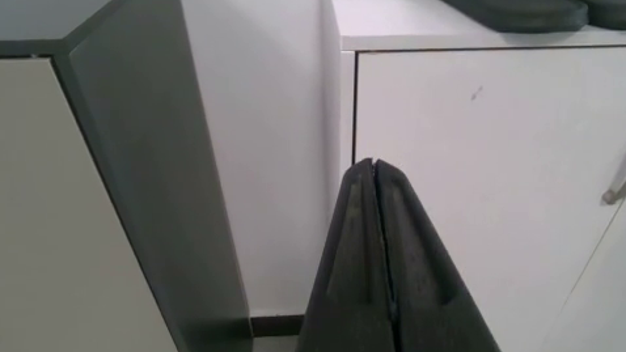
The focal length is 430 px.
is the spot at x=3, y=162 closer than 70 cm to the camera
yes
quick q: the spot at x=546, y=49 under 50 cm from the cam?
yes
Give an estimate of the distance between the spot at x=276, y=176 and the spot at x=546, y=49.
approx. 43.0 cm
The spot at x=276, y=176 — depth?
approx. 64.7 cm
